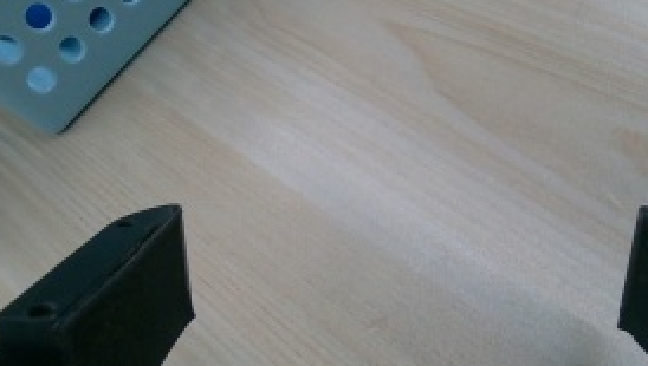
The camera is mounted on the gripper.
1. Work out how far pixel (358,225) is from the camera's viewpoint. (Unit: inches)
6.0 inches.
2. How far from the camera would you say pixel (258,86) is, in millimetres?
187 millimetres.
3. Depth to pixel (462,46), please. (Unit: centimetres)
17.1 centimetres.
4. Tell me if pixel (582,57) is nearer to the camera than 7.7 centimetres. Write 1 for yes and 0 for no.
0
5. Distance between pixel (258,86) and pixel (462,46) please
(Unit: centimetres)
7.2 centimetres.
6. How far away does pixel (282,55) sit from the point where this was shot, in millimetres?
191 millimetres.
